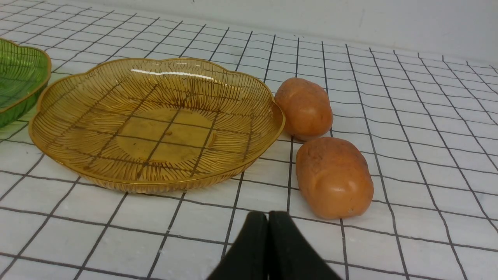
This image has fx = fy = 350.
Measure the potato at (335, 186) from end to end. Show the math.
Physical size: about 7.8 cm
Edge pixels: (326, 137), (342, 217)
Size in the image = sqrt((342 - 326)^2 + (217 - 137)^2) = 82 px
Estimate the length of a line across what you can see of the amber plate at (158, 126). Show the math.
Physical size: about 24.4 cm
Edge pixels: (29, 126), (283, 124)
Size in the image = sqrt((283 - 29)^2 + (126 - 124)^2) = 254 px
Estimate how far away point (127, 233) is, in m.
0.289
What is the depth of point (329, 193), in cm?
29.5
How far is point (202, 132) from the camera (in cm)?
41.3
